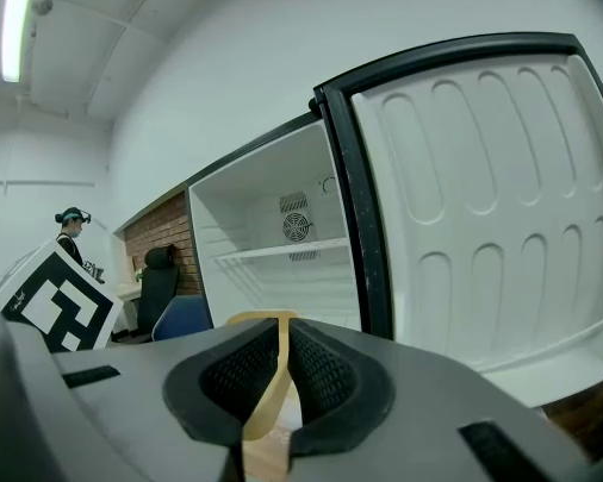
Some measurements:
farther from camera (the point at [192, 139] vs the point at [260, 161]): The point at [192, 139].
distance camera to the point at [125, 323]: 1.643 metres.
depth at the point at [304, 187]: 0.514 metres.
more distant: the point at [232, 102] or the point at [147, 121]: The point at [147, 121].
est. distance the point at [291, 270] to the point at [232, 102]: 0.813 metres.
